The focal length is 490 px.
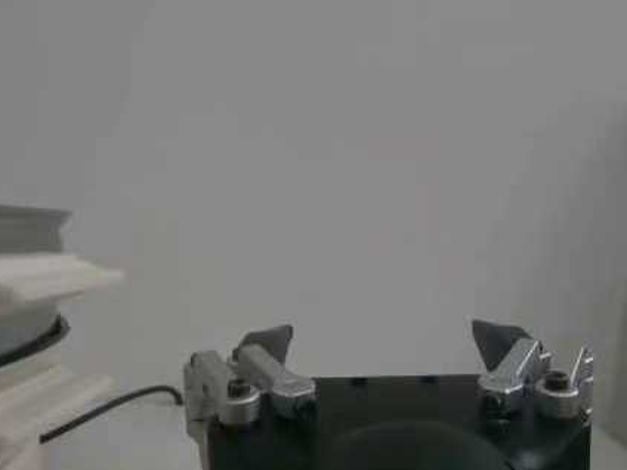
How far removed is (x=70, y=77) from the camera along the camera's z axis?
1.806ft

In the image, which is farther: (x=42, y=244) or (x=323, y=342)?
(x=323, y=342)

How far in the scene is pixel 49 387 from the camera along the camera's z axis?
248 mm

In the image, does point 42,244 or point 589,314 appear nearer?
point 42,244

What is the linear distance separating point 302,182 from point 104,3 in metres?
0.286

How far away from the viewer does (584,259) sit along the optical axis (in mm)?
585

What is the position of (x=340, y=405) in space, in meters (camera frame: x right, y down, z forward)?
(0.009, 0.053, 0.153)

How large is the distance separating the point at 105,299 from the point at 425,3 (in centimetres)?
50.8

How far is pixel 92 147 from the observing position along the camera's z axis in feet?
1.821

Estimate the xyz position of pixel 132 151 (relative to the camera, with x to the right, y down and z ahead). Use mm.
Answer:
(-196, -92, 556)

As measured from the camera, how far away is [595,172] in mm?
587

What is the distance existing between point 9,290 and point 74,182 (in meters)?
0.394

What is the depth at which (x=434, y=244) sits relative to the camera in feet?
1.896

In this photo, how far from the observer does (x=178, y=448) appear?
1.589 ft

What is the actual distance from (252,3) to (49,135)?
263 mm

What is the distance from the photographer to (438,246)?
1.896 feet

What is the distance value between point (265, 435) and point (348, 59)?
19.97 inches

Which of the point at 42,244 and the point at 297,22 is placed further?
the point at 297,22

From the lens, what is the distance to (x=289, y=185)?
567 mm

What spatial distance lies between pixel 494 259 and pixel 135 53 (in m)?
0.478

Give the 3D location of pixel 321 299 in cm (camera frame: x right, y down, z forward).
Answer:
(1.2, 7.5, 57.2)
